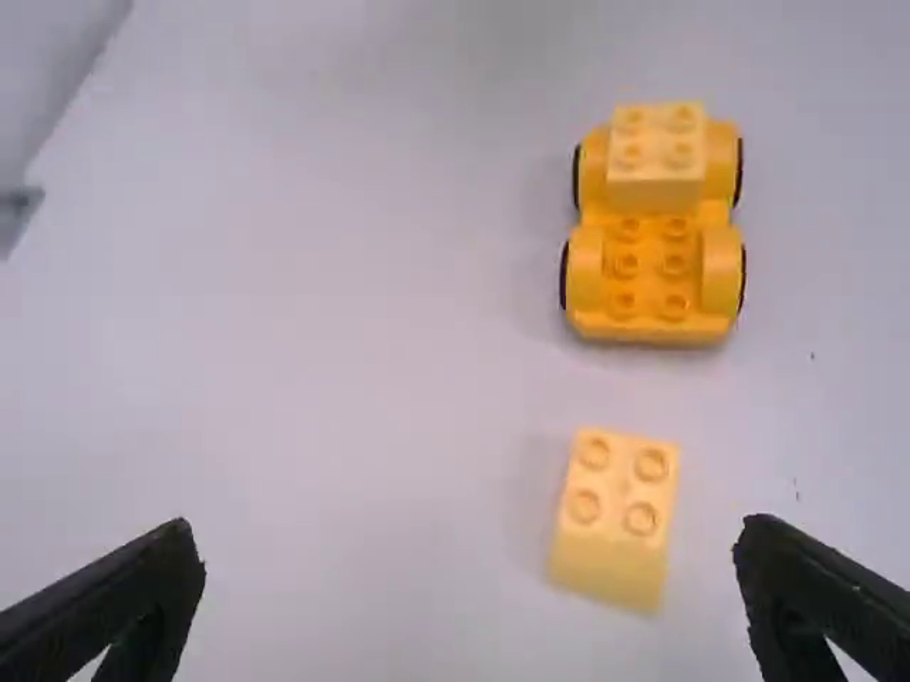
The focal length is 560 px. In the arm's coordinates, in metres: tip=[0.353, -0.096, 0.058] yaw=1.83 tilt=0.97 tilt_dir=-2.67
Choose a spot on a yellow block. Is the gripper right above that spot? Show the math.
Yellow block: pixel (607, 554)
Spot straight below the gripper: (559, 586)
Offset right in the picture ≈ 0.017 m
Offset up in the picture ≈ 0.007 m
Picture right, in the arm's axes = (cos(yaw), sin(yaw)) = (cos(1.83), sin(1.83)) = (-0.256, 0.967)
Picture up, in the arm's axes = (-sin(yaw), cos(yaw)) = (-0.967, -0.256)
Move = offset right · picture right + offset up · picture up = 0.017 · (-0.256, 0.967) + 0.007 · (-0.967, -0.256) = (-0.011, 0.015) m
Target = tip + move = (0.353, -0.096) + (-0.011, 0.015) = (0.342, -0.081) m
Distance to move = √((-0.011)² + 0.015²) = 0.019 m
Lined up (within 0.02 m)? 0.019 < 0.02, so yes
